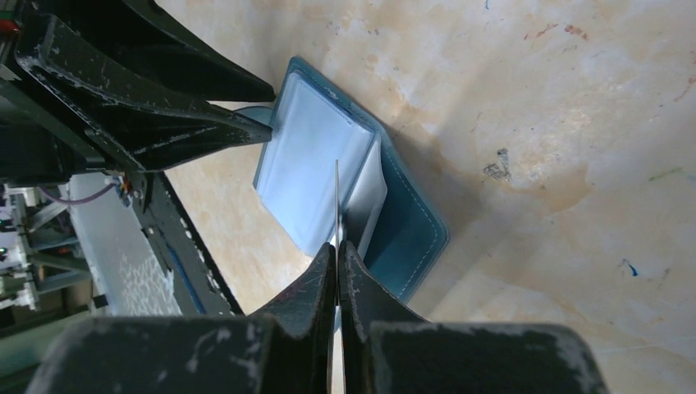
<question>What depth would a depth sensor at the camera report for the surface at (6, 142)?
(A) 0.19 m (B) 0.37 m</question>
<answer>(A)</answer>
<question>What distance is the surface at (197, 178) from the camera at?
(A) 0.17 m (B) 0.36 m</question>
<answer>(B)</answer>
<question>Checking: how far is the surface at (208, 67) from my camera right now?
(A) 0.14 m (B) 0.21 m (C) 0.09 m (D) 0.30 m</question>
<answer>(B)</answer>
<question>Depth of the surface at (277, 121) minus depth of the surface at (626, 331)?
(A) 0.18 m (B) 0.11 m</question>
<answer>(B)</answer>
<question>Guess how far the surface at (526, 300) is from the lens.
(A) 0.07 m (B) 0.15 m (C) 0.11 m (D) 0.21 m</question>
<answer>(B)</answer>
